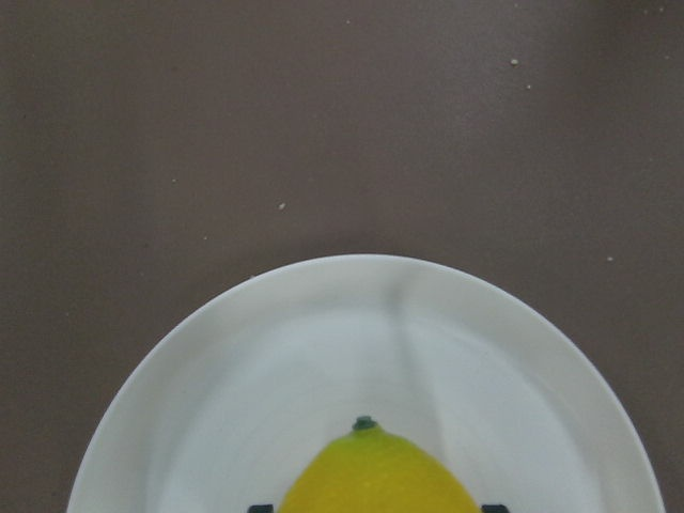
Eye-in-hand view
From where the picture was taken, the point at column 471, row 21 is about 216 millimetres away.
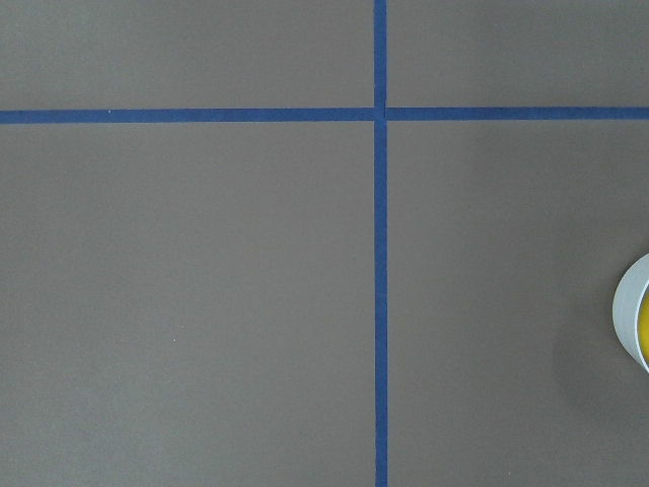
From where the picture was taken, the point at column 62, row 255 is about 360 millimetres away.
